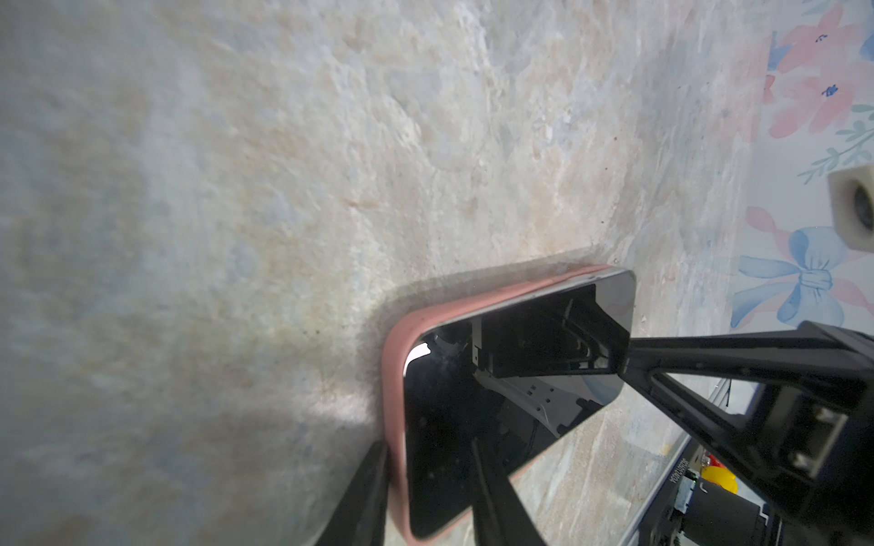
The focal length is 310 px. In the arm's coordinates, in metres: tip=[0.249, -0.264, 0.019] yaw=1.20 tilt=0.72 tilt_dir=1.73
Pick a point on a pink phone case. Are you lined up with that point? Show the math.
Pink phone case: at (423, 319)
Where the gripper would land, going straight down: (426, 456)
Gap right in the image ≈ 0.001 m
Gap up in the image ≈ 0.040 m
Image right, in the arm's axes = (cos(yaw), sin(yaw)) = (cos(1.20), sin(1.20)) = (0.362, 0.932)
Image up, in the arm's axes = (-sin(yaw), cos(yaw)) = (-0.932, 0.362)
Move = gap right × image right + gap up × image up = 0.001 × (0.362, 0.932) + 0.040 × (-0.932, 0.362) = (-0.037, 0.015) m
New position = tip + move = (0.249, -0.264) + (-0.037, 0.015) = (0.212, -0.249) m
Distance to move = √((-0.037)² + 0.015²) = 0.040 m
Lined up (within 0.02 m)? 0.040 ≥ 0.02, so no
